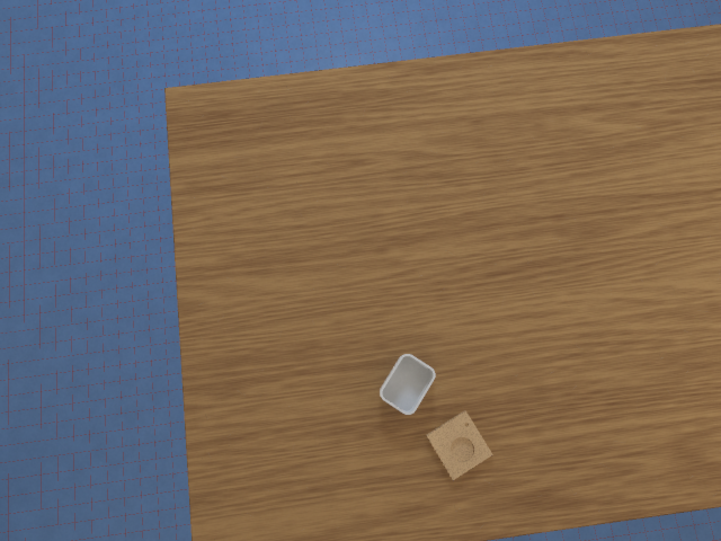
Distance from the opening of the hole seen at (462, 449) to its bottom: 0.2in
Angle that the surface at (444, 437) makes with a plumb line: 90°
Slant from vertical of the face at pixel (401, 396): 90°
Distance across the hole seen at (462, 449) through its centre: 1.3in
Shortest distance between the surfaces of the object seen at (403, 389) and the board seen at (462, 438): 1.4in
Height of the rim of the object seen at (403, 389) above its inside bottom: 1.0in
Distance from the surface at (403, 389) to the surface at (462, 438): 4.1in
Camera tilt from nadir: 11°
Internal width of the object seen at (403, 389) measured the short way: 1.9in
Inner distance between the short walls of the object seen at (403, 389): 2.6in
